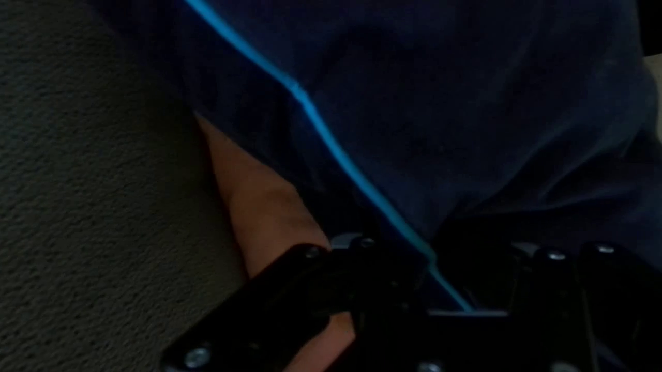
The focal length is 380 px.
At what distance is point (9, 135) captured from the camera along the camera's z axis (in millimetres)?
149

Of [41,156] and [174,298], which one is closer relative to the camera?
[41,156]

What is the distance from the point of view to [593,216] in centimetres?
14.1

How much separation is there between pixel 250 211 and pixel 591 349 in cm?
20.9

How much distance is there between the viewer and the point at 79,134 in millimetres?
179

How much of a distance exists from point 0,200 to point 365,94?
0.14 metres

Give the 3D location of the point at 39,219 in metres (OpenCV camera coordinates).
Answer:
(-0.115, 0.012, 0.149)

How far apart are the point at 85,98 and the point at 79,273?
0.287 ft

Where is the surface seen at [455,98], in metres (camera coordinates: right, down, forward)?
(0.040, -0.029, 0.125)

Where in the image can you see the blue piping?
(341, 153)

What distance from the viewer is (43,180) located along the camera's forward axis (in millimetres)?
156

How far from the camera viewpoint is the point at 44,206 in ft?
0.50

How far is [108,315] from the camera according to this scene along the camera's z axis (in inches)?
6.45

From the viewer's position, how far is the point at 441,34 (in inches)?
4.77

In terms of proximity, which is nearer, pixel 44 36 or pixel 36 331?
pixel 36 331

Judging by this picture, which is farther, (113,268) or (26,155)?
(113,268)

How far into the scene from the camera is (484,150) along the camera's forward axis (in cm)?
12.8

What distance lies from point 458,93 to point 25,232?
165 mm
